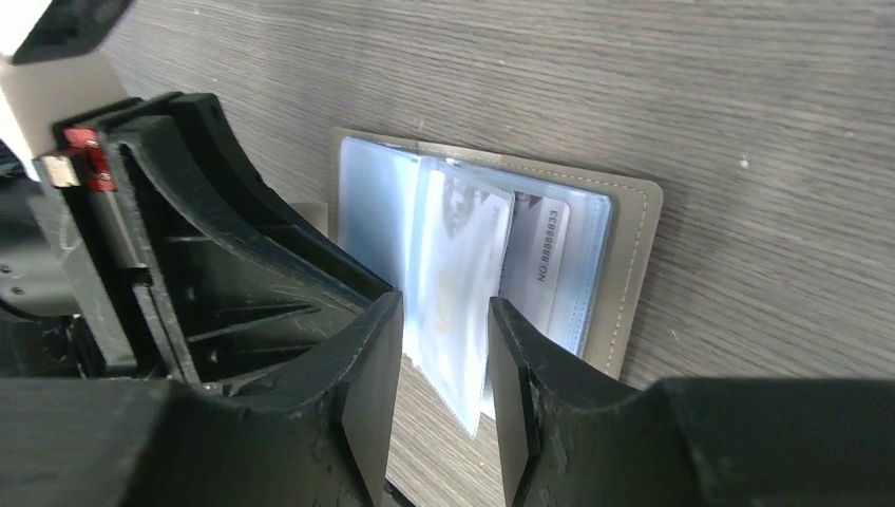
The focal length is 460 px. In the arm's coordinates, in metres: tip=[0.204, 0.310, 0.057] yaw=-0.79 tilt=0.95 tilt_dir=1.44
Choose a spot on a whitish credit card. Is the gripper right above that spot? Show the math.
Whitish credit card: at (535, 242)
Spot straight below the gripper: (494, 289)
Error right in the picture: about 0.013 m
Error up in the picture: about 0.018 m
Picture right, in the arm's axes = (cos(yaw), sin(yaw)) = (cos(-0.79), sin(-0.79)) = (0.704, -0.710)
Picture up, in the arm's axes = (-sin(yaw), cos(yaw)) = (0.710, 0.704)
Move = error right * picture right + error up * picture up = 0.013 * (0.704, -0.710) + 0.018 * (0.710, 0.704) = (0.022, 0.003) m
New position = tip + move = (0.204, 0.310) + (0.022, 0.003) = (0.226, 0.313) m
Length of the move = sqrt(0.022^2 + 0.003^2) = 0.022 m
Lined up (within 0.02 m)? 0.022 >= 0.02, so no
